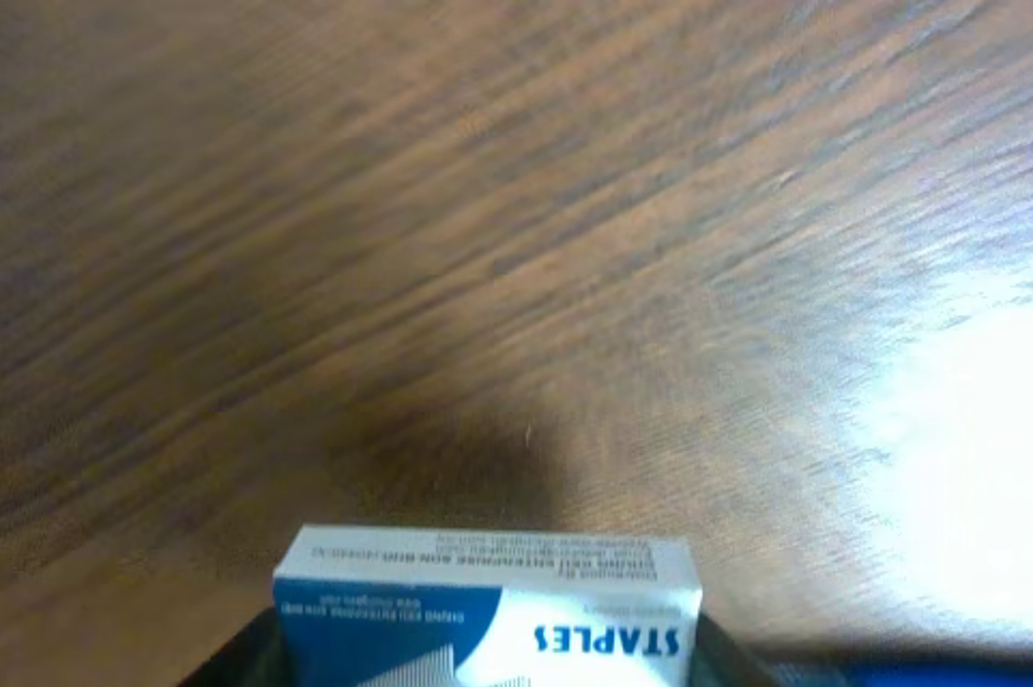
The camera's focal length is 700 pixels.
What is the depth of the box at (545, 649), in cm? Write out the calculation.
Real size: about 4.8 cm
Edge pixels: (288, 649), (690, 649)
Apparent size = 690 - 288 = 402 px
Depth = focal length * real size / apparent size = 700 * 4.8 / 402 = 8.4 cm
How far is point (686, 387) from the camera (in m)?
0.103
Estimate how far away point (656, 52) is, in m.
0.088
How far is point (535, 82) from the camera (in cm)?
9.0
